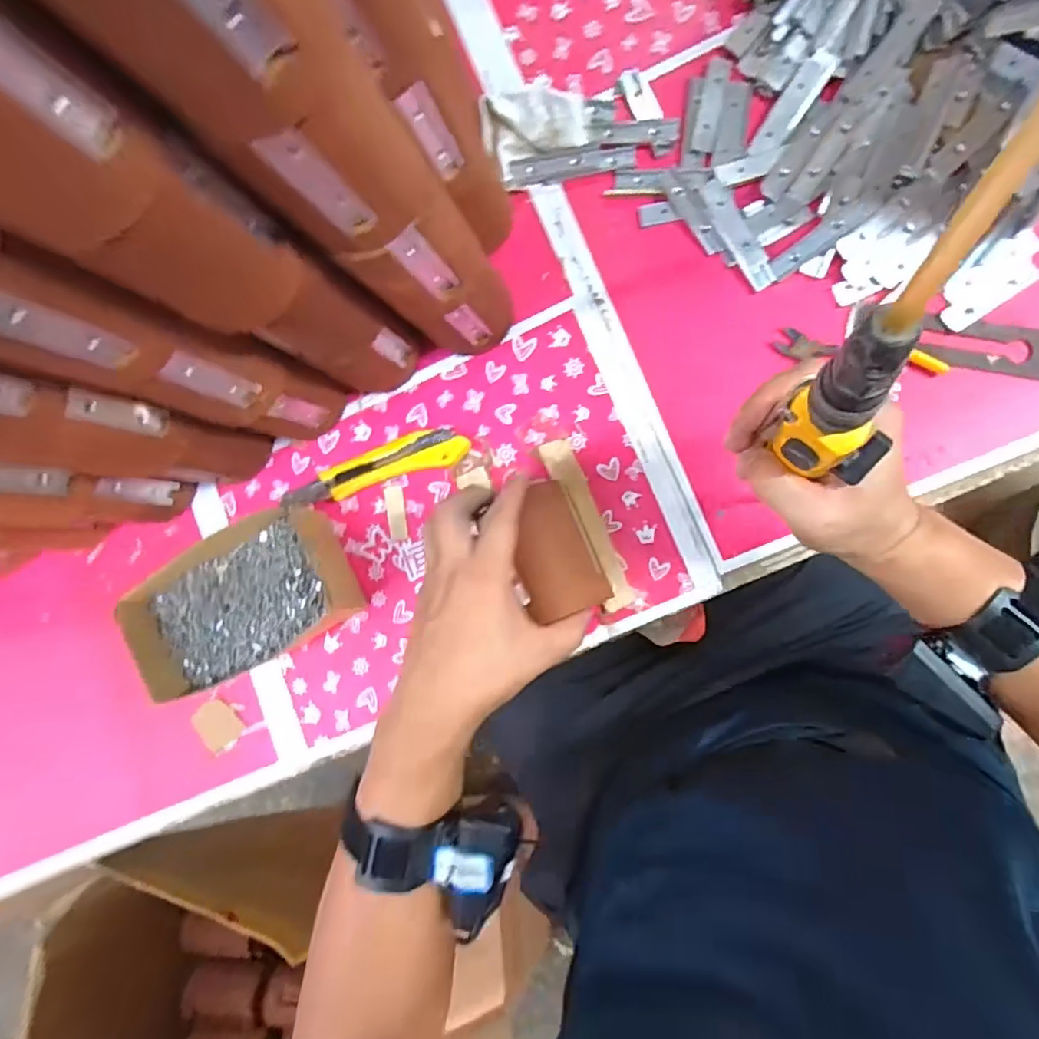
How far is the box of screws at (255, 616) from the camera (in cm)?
51.5
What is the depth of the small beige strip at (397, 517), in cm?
53.5
